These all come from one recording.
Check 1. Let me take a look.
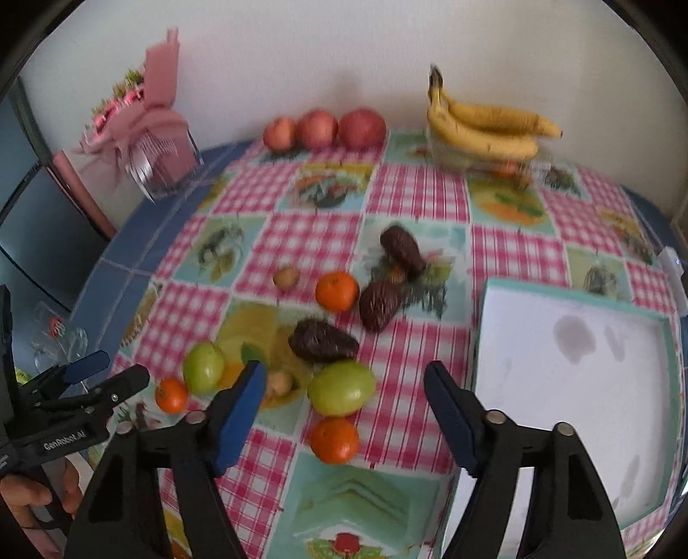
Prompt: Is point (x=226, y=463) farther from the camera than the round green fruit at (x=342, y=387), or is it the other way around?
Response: Farther: the round green fruit at (x=342, y=387)

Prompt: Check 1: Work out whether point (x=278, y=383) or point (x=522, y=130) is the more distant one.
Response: Point (x=522, y=130).

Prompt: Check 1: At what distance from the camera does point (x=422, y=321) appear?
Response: Roughly 22 centimetres from the viewpoint.

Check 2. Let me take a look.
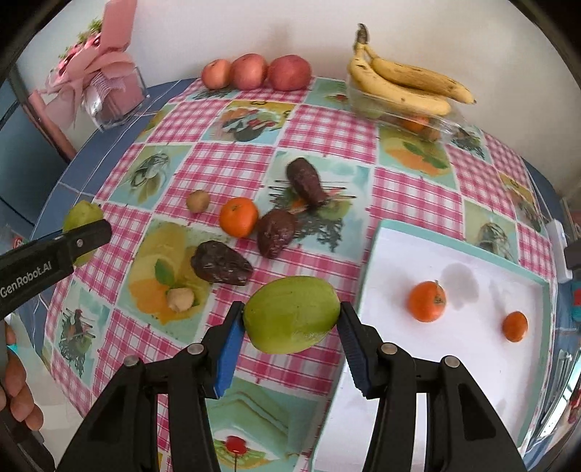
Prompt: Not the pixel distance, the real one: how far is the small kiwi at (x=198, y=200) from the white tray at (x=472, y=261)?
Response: Around 30 centimetres.

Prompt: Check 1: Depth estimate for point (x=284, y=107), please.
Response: It's 43 centimetres away.

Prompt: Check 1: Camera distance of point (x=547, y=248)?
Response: Somewhere near 23 centimetres.

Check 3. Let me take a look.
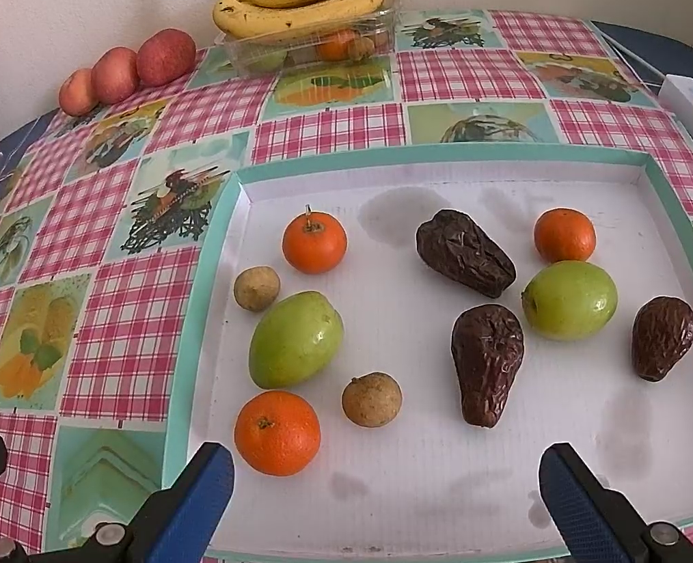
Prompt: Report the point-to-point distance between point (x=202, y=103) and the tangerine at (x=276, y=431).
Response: They're about 36 centimetres apart.

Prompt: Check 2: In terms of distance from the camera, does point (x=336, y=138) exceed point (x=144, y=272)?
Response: yep

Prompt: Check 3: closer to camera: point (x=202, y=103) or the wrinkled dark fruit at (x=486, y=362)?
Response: Looks like the wrinkled dark fruit at (x=486, y=362).

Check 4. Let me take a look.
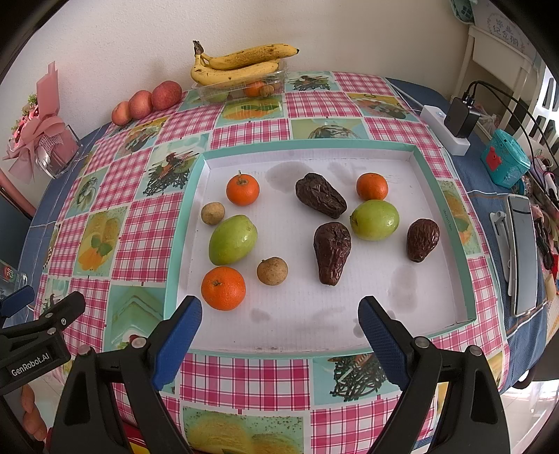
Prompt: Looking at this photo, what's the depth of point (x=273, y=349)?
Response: 17 centimetres.

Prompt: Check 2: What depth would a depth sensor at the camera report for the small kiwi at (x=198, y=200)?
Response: The depth is 22 centimetres.

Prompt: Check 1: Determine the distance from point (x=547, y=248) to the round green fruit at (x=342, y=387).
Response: About 26 centimetres apart.

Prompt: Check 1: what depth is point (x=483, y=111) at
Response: Estimated at 26 centimetres.

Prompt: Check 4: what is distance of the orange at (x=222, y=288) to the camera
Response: Somewhere near 17 centimetres.

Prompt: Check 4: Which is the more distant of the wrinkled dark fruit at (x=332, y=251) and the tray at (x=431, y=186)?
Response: The tray is more distant.

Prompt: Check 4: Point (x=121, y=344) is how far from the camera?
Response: It's about 18 centimetres away.

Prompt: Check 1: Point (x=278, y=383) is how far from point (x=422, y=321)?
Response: 13 centimetres

